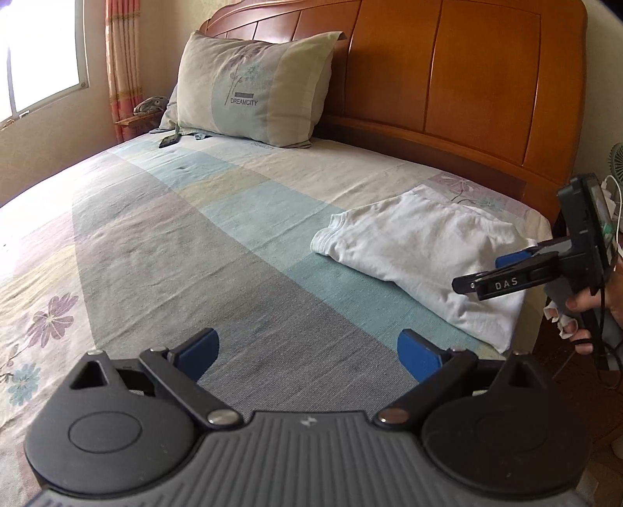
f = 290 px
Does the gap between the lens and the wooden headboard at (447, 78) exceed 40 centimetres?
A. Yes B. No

A.

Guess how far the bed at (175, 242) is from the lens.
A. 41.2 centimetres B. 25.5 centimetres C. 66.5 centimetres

A.

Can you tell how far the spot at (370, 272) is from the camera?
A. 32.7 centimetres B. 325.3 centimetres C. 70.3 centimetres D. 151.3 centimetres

A.

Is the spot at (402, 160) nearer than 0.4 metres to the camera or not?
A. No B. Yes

A.

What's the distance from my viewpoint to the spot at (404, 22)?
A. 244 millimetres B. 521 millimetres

B.

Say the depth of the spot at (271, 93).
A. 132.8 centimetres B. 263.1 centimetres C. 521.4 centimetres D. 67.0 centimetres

D.

